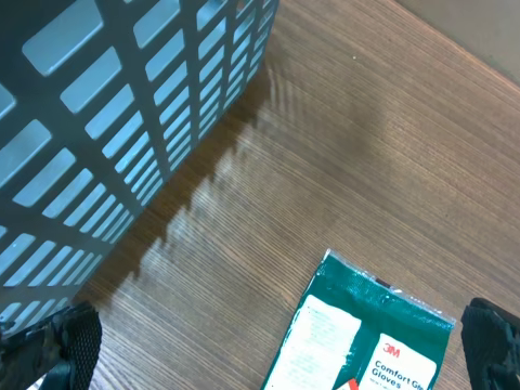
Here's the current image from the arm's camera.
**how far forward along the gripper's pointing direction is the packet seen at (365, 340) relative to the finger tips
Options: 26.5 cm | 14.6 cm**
14.6 cm

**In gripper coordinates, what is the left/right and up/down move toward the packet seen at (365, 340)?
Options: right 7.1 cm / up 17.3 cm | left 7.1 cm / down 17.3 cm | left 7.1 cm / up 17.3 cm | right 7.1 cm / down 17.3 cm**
right 7.1 cm / down 17.3 cm

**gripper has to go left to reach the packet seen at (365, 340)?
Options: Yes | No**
No

